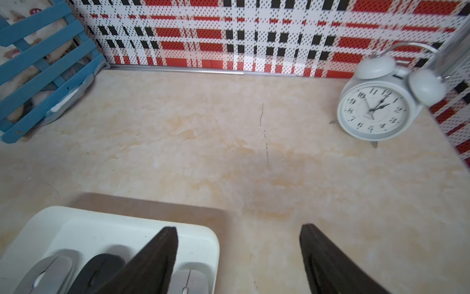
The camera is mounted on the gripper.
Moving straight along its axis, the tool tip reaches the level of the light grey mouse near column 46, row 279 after 5.5 centimeters.
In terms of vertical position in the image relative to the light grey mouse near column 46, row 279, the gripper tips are further up.
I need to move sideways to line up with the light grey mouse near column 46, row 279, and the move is 24.8 centimeters left.
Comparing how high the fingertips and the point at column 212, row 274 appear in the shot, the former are higher.
